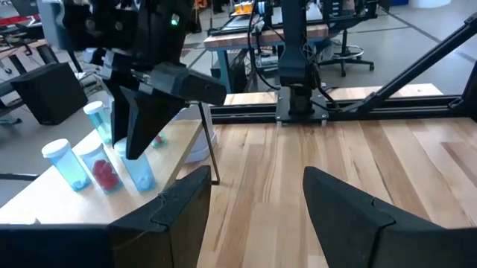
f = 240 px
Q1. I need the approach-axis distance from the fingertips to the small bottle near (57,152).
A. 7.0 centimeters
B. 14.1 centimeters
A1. B

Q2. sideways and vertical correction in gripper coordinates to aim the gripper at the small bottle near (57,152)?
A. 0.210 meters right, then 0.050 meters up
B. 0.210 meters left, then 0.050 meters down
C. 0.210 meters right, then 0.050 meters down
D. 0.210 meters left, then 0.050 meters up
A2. B

